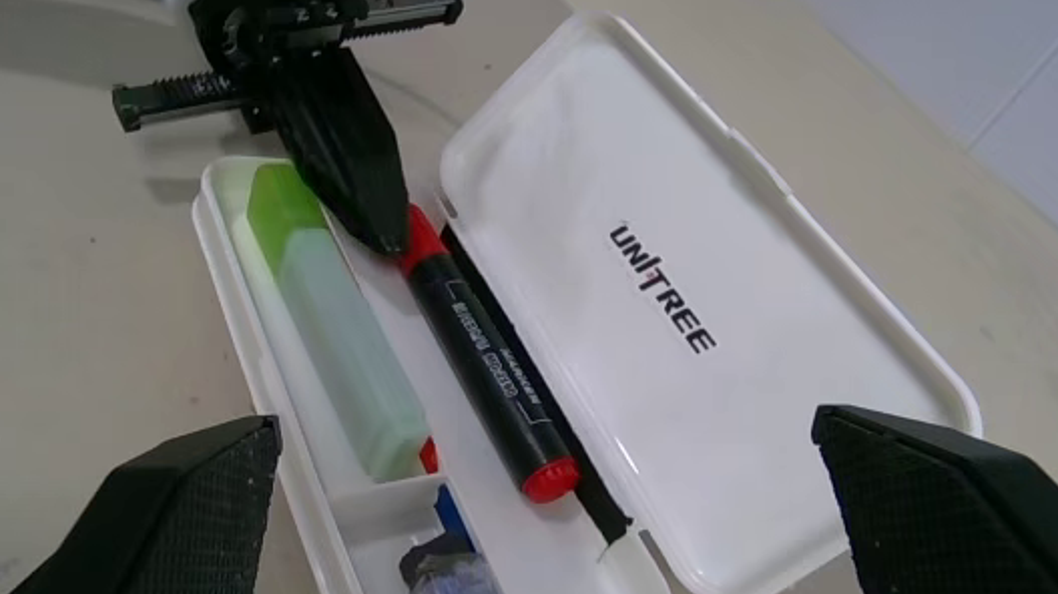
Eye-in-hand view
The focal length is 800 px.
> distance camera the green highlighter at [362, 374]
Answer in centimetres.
22.0 centimetres.
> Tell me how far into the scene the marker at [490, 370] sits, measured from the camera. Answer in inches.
9.5 inches.
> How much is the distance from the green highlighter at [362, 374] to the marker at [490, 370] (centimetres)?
4.1 centimetres.
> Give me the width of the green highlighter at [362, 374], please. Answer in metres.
0.022 metres.
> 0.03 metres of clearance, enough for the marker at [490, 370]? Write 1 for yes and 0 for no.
1
